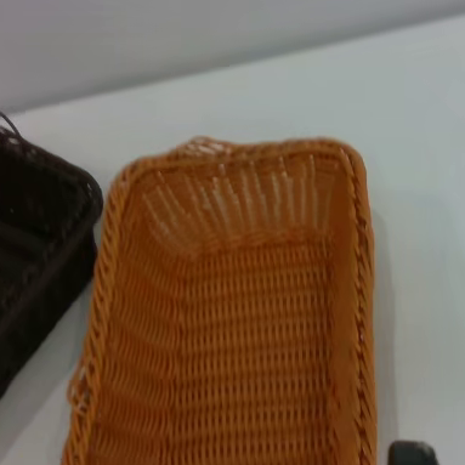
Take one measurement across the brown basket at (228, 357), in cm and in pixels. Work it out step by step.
Physical span ≈ 19.5 cm
Edges: (84, 349), (373, 356)
Span in the image = √((373 - 84)² + (356 - 349)²) = 289 px
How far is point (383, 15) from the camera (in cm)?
74.2
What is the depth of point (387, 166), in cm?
64.2
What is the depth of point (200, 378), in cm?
55.7
